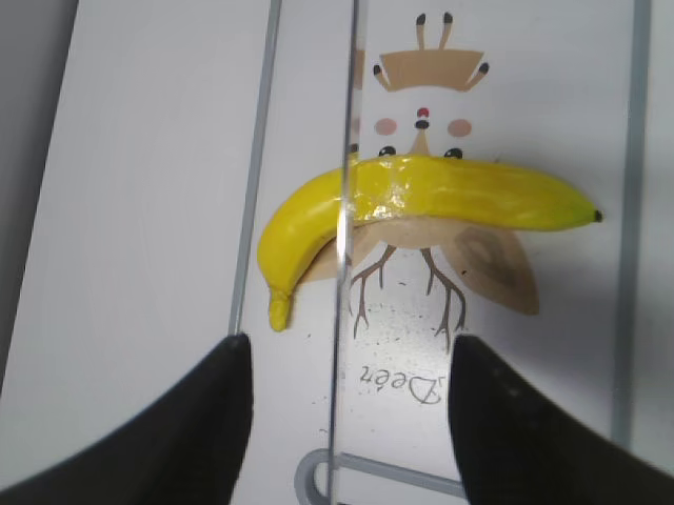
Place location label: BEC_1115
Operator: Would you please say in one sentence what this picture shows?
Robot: A yellow banana lies on a white surface printed with a cartoon deer, with two dark, blurry gripper fingers at the bottom of the view.
Operator: For the banana located at 421,194 and the point at 496,392, whose distance to the camera is larger?
Robot: banana located at 421,194
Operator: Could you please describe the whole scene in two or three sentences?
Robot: A yellow banana rests across a white surface with grey lines and a cartoon animal drawing in brown, pink and black. The drawing and the word "Deer" appear upside down from this view. Two dark, out-of-focus gripper fingers are visible along the bottom edge, with a gap between them.
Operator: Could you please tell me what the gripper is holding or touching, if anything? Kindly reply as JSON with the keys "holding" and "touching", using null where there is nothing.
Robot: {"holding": null, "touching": null}
Operator: Depth to the point at 292,251, please. [inches] No need to be exact. Leave out the unit.
Robot: 11
Operator: How far away from the viewer does the point at 431,430 sit? [inches] No need to be exact. Leave out the unit.
Robot: 11
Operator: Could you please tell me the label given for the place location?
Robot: The place location label is BEC_1115.
Operator: What depth does the camera see the point at 261,337 at? [inches] No need to be exact. Leave out the unit.
Robot: 13
